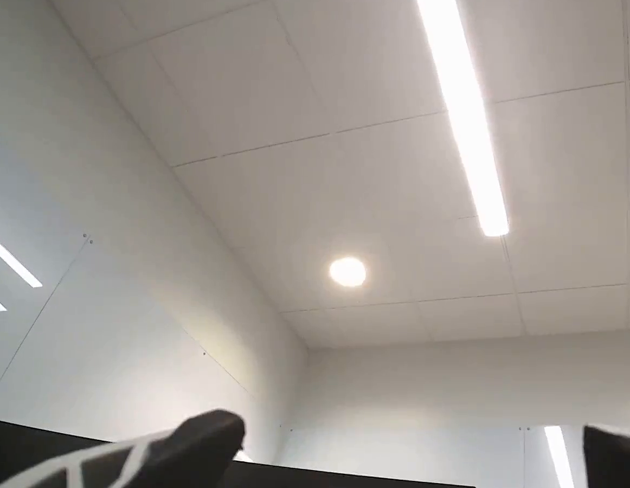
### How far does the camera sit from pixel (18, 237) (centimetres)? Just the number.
201.9

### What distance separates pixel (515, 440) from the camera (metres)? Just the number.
2.719

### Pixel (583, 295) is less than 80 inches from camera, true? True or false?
False.

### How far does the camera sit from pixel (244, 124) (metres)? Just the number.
2.496

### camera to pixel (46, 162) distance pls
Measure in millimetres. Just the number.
2180

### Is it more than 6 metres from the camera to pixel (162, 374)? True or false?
False.

